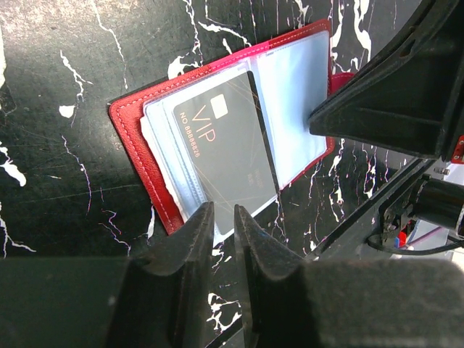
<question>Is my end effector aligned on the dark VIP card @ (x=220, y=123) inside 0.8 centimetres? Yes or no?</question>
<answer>No.</answer>
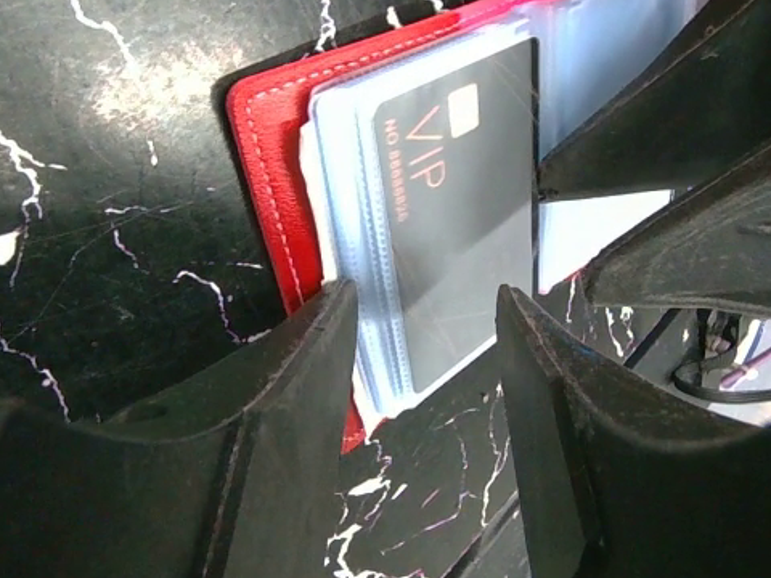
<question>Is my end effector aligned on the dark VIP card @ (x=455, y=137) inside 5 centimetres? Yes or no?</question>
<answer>Yes.</answer>
